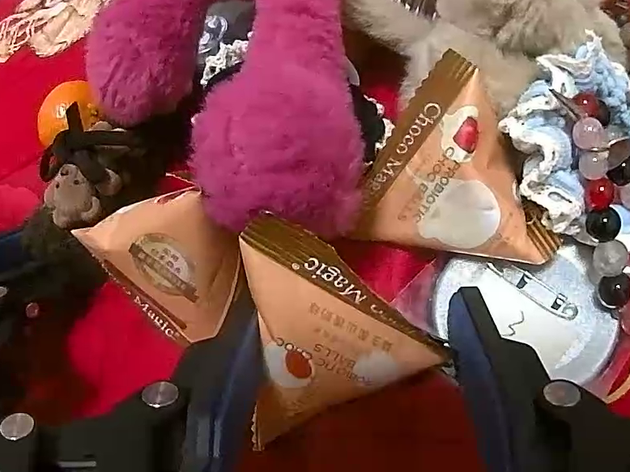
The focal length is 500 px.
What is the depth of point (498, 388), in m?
0.078
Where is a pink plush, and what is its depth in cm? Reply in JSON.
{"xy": [277, 135], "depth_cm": 9.5}
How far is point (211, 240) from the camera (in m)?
0.113
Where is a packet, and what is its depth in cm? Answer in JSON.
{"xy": [439, 186], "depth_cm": 13.0}
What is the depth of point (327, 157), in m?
0.099
